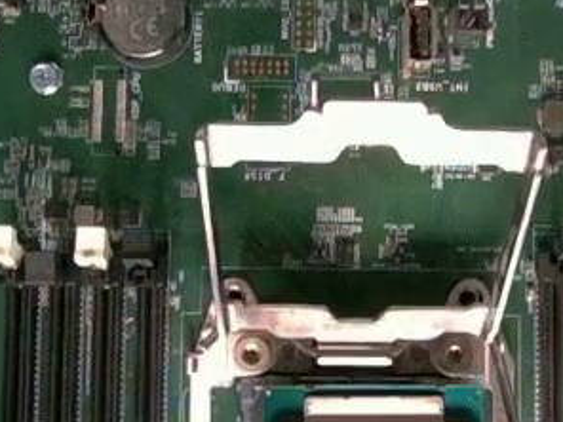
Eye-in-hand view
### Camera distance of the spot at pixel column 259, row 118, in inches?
7.2in

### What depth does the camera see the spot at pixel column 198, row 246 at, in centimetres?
18.1cm

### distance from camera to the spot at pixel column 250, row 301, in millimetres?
177mm

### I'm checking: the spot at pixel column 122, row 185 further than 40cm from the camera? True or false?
false

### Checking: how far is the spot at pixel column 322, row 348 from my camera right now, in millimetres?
169mm

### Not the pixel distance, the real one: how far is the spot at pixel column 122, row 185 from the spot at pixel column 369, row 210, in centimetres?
6.0cm

